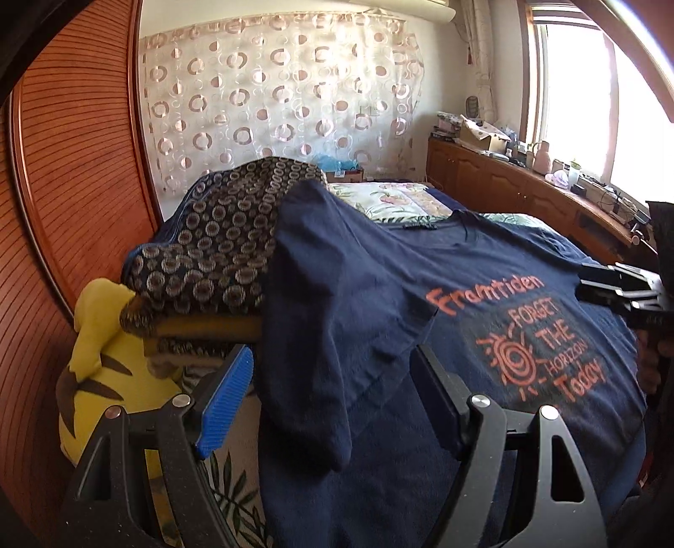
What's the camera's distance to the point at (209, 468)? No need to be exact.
13 cm
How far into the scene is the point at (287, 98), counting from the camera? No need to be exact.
149 cm
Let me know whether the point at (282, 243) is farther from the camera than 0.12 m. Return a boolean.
True
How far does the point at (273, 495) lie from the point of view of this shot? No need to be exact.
11 cm
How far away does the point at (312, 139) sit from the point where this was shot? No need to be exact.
172 cm
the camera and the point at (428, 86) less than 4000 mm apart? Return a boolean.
True
